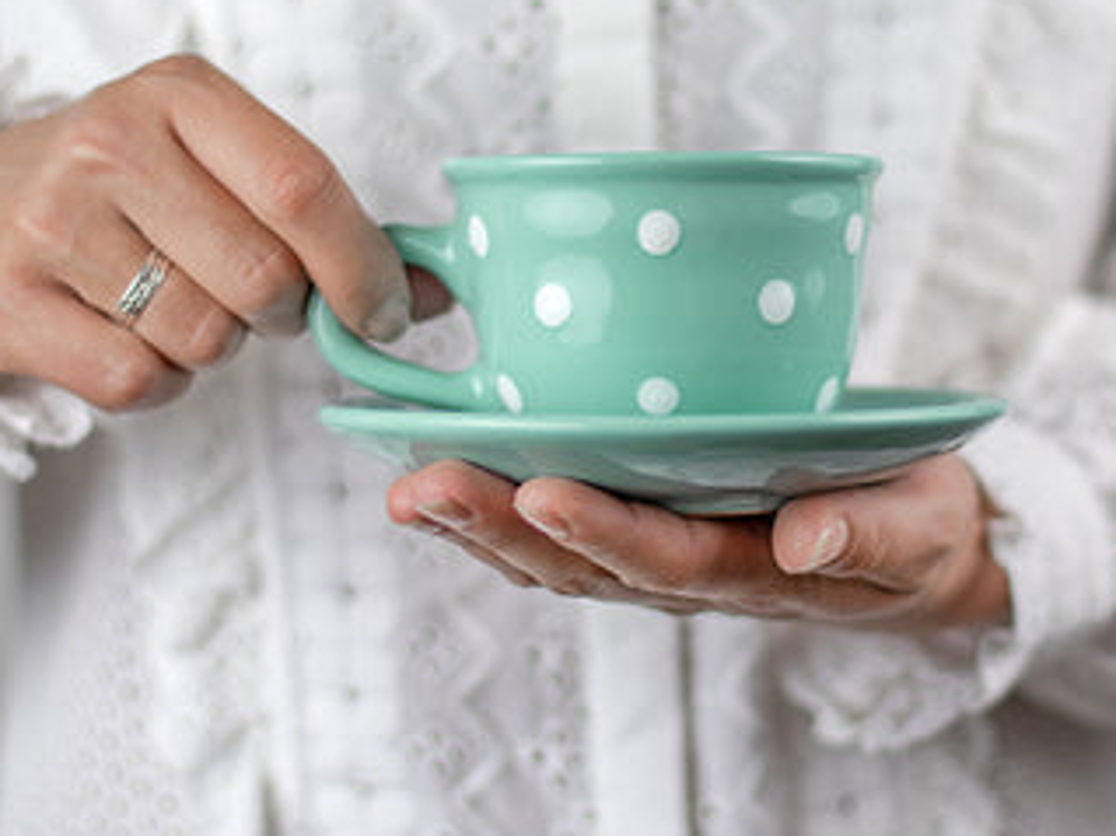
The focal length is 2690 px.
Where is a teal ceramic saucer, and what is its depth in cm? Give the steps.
Pixel: (683, 445)
Edges: (327, 424), (998, 411)
Apparent span = √((998 − 327)² + (424 − 411)²) = 671 px
Physical span ≈ 15.7 cm
Depth = focal length × physical span / apparent span = 2690 × 15.7 / 671 = 62.9 cm
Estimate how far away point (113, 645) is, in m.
0.86
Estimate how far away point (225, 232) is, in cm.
68.6
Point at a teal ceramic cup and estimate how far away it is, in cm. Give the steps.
Pixel: (641, 285)
Edges: (313, 313), (858, 264)
Apparent span = √((858 − 313)² + (313 − 264)²) = 547 px
Physical span ≈ 13.8 cm
Depth = focal length × physical span / apparent span = 2690 × 13.8 / 547 = 67.9 cm
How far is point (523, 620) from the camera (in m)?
0.84
